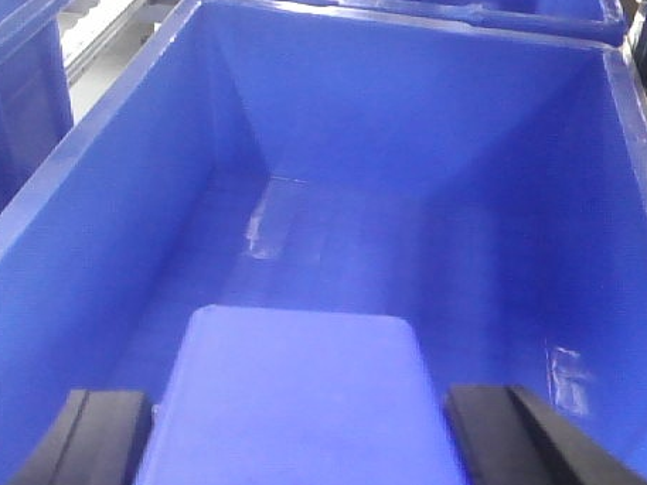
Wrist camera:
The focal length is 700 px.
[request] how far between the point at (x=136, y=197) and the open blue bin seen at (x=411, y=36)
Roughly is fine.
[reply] Roughly 10in.
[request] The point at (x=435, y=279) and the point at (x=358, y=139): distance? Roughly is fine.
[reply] Roughly 6in.
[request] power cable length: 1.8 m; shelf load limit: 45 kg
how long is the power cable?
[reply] the power cable is 1.8 m long.
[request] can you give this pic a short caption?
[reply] gripper with a blue-purple object over a blue bin
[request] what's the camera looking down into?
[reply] a deep blue plastic bin
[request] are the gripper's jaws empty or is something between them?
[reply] there's a smooth blue-purple object between them.
